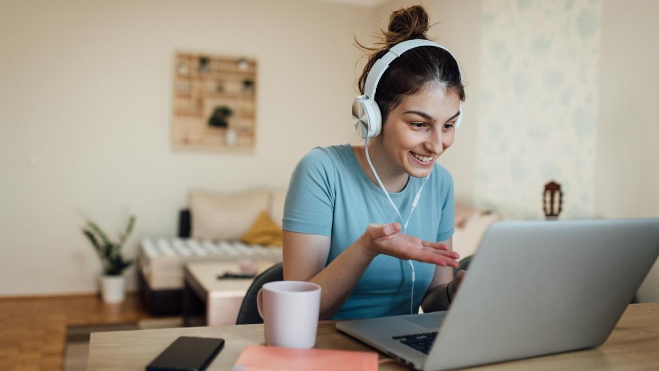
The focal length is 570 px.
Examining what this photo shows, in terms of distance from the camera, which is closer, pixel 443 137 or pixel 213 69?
pixel 443 137

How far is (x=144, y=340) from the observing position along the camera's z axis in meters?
0.82

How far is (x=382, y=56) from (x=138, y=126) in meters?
3.82

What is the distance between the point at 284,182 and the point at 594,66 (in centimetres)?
292

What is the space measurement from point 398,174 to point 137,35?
390cm

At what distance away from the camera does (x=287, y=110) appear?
16.7 feet

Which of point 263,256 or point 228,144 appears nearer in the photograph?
point 263,256

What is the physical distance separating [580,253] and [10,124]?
451 cm

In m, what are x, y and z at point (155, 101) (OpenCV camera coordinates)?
(-1.42, -0.69, 4.67)

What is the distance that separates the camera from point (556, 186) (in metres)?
2.78

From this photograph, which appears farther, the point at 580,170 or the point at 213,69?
the point at 213,69

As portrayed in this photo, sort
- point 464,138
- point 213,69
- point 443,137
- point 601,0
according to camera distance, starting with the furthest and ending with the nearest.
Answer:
point 213,69, point 464,138, point 601,0, point 443,137

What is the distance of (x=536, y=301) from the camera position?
2.40ft

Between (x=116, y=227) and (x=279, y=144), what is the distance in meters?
1.51

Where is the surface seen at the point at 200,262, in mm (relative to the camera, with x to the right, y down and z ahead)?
(-873, 520, 3883)

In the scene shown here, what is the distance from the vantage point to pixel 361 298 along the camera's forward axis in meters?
1.23

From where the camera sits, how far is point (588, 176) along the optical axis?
110 inches

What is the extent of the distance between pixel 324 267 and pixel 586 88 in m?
2.16

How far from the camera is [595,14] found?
9.00 ft

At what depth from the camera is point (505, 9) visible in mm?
3457

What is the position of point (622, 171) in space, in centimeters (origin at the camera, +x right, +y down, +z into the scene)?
(131, -6, 257)

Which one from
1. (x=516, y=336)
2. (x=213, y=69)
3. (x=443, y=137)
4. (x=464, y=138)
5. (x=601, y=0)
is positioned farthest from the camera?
(x=213, y=69)

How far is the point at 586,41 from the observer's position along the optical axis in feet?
9.21
